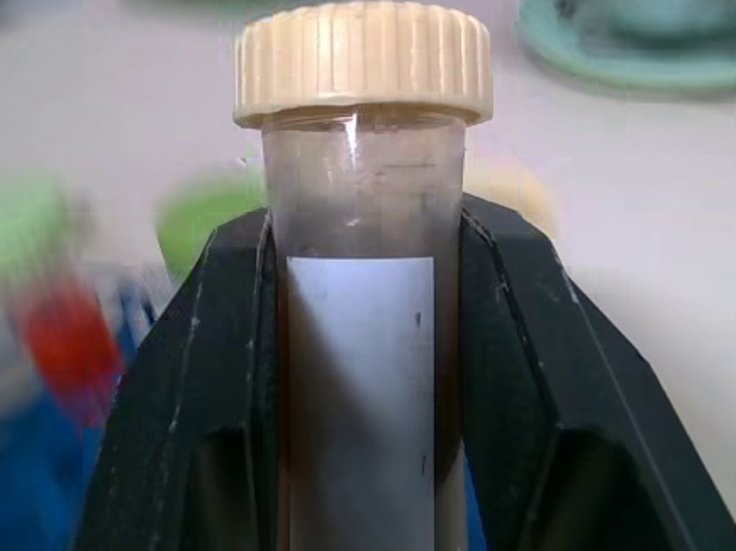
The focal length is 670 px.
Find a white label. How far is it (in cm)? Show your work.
Position in the image: (362, 324)
Endpoints: (289, 424), (433, 424)
Size in the image = 433 - 289 = 144 px
True size ~ 1.7 cm
Distance = focal length * true size / size in the image = 670 * 1.7 / 144 = 7.9 cm
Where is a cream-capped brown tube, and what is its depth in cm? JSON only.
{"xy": [362, 95], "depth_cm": 7.5}
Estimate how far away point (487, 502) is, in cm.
7.2
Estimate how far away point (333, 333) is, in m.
0.077
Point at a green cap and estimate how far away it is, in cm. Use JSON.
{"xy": [19, 226], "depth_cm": 19.6}
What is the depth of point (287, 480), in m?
0.081
